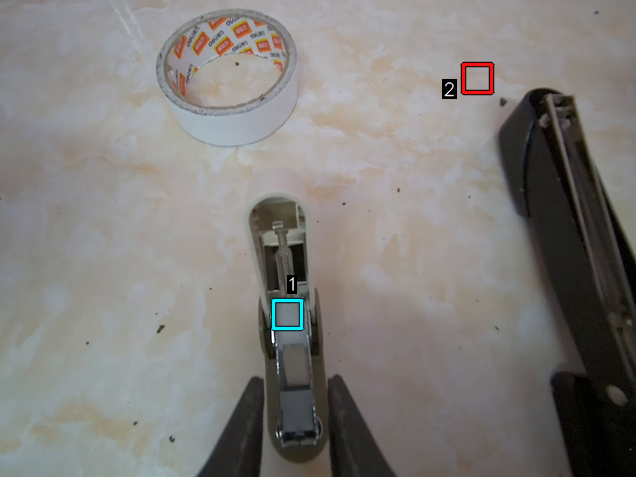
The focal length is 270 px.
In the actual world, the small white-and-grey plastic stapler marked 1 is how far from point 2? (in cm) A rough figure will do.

Best guess: 20 centimeters.

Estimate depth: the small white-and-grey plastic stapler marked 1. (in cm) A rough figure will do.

Around 11 centimeters.

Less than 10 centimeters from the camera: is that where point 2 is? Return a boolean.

false

